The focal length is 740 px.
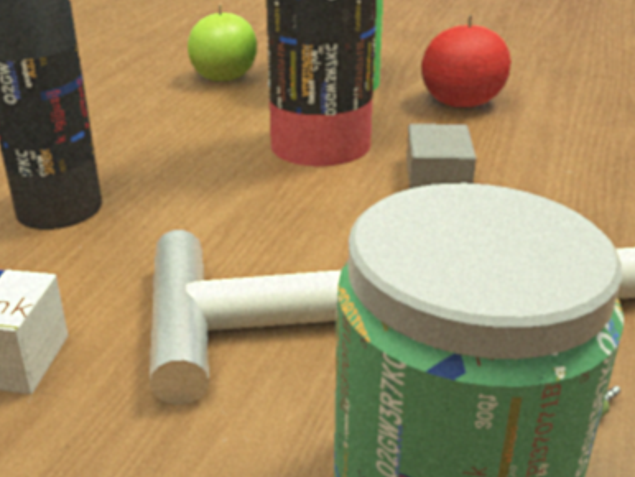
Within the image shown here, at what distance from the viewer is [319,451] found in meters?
0.318

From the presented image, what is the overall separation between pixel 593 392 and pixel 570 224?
0.173 feet

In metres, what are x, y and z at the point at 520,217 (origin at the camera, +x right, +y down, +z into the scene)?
(0.065, -0.007, 0.256)

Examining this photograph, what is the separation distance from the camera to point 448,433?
0.231m

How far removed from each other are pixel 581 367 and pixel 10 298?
9.64 inches

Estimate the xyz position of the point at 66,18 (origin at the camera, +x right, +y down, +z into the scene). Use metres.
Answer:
(-0.147, -0.129, 0.414)

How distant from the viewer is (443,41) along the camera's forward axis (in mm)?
601

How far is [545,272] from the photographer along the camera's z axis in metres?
0.230

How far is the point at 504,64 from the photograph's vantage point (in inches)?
23.64

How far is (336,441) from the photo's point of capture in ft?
0.931

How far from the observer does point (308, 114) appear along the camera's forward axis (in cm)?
52.0

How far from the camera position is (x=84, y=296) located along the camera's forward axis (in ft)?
1.326

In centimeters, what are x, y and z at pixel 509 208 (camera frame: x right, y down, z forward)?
(6.3, -1.1, 26.2)

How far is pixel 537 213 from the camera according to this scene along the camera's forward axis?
25.9 centimetres
